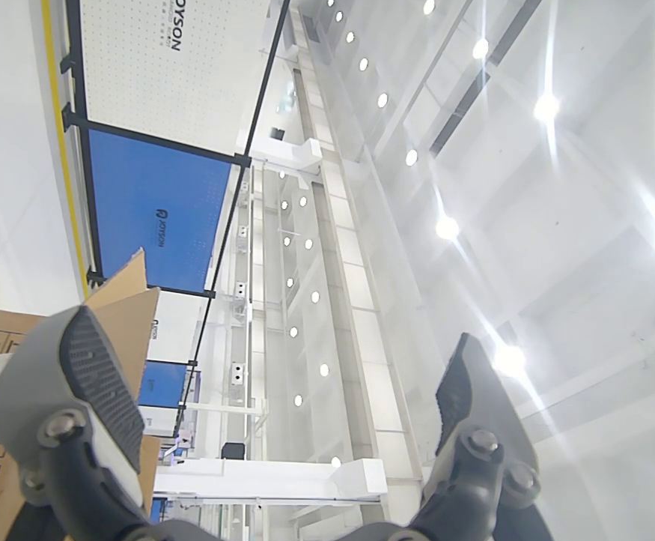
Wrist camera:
Is the spot at 397,364 farther from the camera than the spot at 607,171, or is it the other way around?
[A] the spot at 607,171
[B] the spot at 397,364
Answer: B
How far into the scene is the spot at 384,71, counting from the camera?
[A] 5.02 m
[B] 7.15 m
Answer: B
whats closer to the camera the spot at 638,198 or the spot at 546,317
[A] the spot at 546,317
[B] the spot at 638,198
Answer: B
what is distance of the spot at 599,276 to the camera
[A] 1.98 m
[B] 4.04 m
[C] 5.76 m
[D] 2.83 m
Answer: B
How far into the scene is the spot at 585,494, counting from the camera?
[A] 2.12 m
[B] 3.78 m
Answer: B
